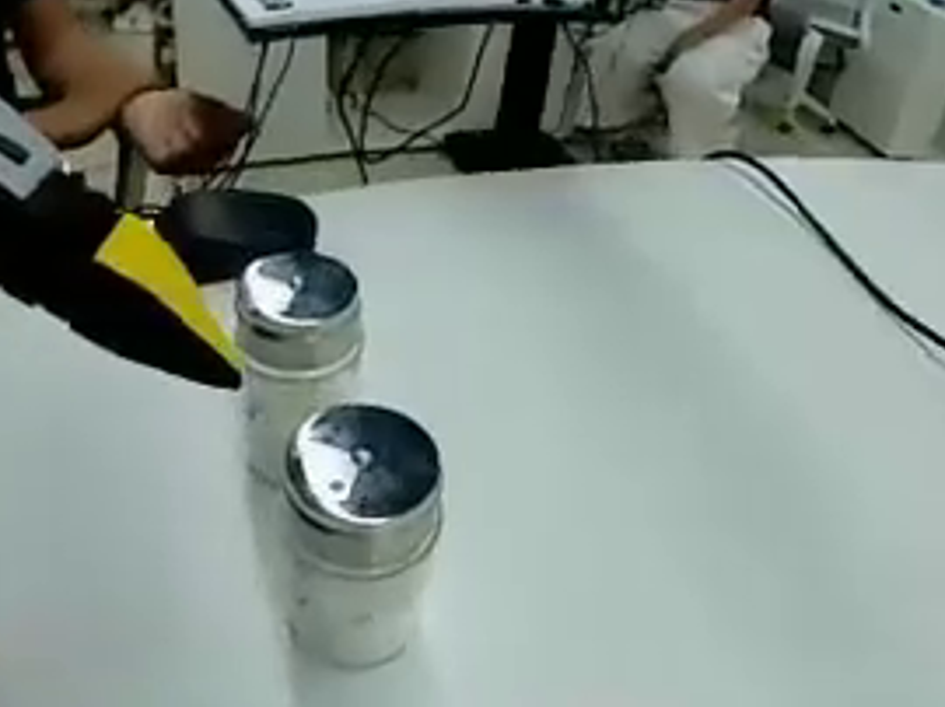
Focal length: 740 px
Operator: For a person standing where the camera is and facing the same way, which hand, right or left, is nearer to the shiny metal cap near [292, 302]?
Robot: left
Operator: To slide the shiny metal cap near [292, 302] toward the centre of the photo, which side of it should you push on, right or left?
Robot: left
